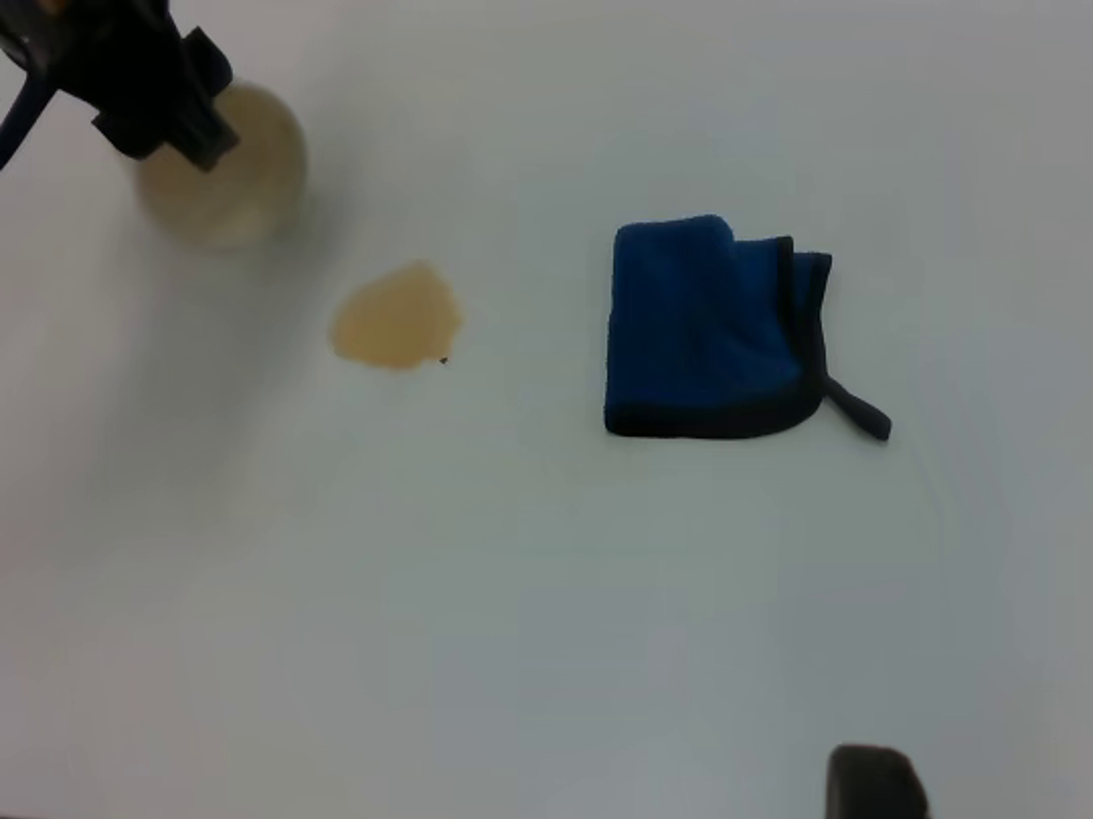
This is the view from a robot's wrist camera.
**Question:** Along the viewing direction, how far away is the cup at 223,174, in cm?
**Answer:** 62.0 cm

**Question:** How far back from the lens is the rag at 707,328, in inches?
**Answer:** 23.3 in

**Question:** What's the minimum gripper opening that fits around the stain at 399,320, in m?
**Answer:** 0.065 m

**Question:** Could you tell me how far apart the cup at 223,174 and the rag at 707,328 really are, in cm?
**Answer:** 25.5 cm

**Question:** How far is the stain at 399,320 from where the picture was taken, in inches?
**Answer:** 24.2 in

